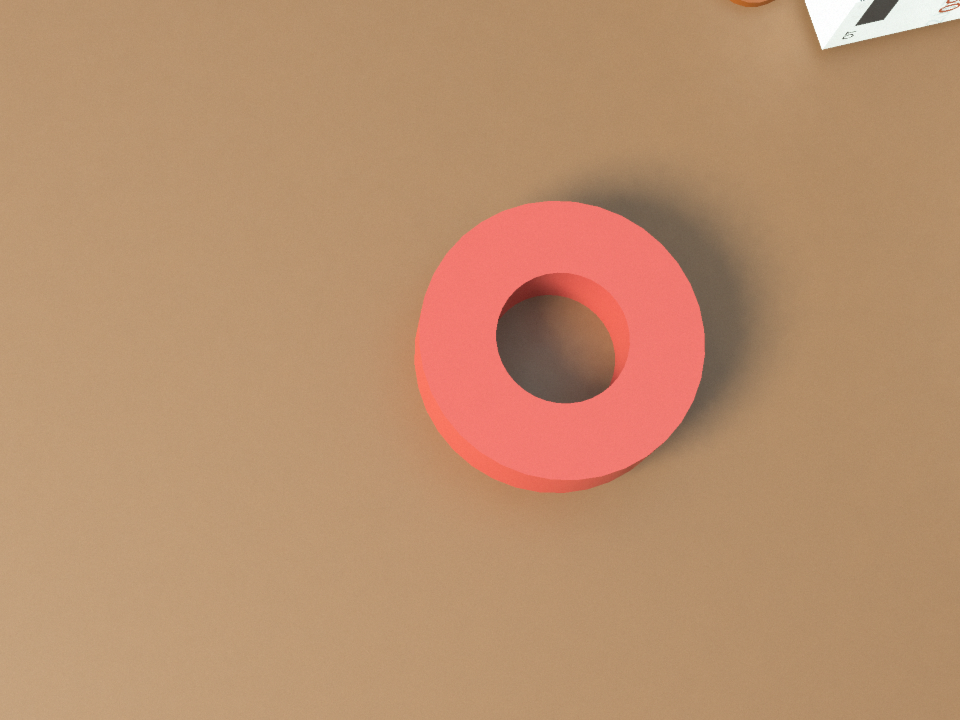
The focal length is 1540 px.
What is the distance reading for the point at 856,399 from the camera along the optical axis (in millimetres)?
387

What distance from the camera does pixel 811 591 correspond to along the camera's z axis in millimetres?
374

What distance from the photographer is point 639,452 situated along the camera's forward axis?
358mm

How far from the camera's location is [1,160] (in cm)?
38.0

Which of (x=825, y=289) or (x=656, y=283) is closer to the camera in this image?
(x=656, y=283)

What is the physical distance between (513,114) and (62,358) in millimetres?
129

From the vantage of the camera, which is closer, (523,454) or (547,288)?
(523,454)

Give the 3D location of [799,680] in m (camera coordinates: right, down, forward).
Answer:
(0.077, 0.077, 0.368)

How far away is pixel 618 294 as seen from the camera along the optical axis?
1.204 ft

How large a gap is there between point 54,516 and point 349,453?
0.231 feet

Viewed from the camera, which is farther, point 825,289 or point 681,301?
point 825,289

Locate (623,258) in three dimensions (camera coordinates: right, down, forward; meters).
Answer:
(0.035, -0.024, 0.369)

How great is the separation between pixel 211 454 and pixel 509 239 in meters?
0.088

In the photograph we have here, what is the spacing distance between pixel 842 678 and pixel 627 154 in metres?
0.141

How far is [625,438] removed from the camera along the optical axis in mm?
359

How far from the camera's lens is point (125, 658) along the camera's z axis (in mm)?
354

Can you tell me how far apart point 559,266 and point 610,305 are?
0.016m

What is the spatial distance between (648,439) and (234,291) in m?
0.107

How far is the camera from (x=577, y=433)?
35.8 centimetres

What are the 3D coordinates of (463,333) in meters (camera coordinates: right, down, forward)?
(-0.004, -0.006, 0.361)

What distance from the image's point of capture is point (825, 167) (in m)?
0.401
